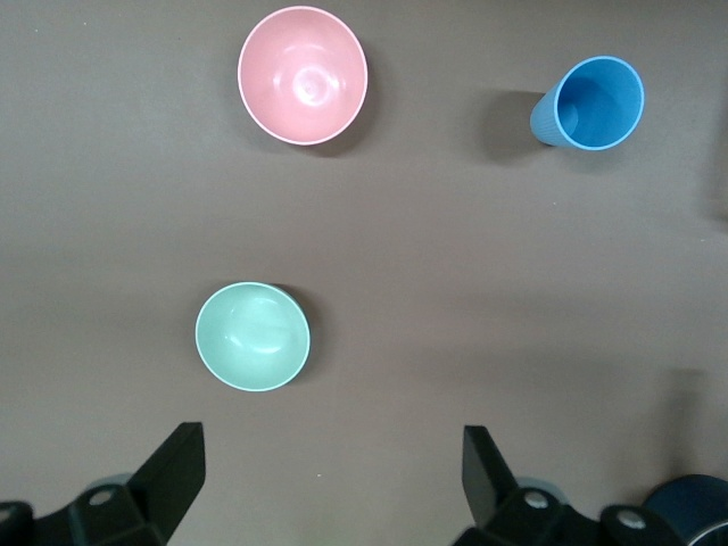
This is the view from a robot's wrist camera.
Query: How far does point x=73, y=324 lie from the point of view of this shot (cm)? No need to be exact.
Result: 57 cm.
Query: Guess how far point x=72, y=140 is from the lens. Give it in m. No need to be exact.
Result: 0.52 m.
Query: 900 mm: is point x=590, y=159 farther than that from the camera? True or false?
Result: False.
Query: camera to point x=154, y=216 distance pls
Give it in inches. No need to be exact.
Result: 21 in.
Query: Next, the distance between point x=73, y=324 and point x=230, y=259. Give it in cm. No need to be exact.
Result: 23 cm.
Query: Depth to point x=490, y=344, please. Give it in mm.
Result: 563 mm.
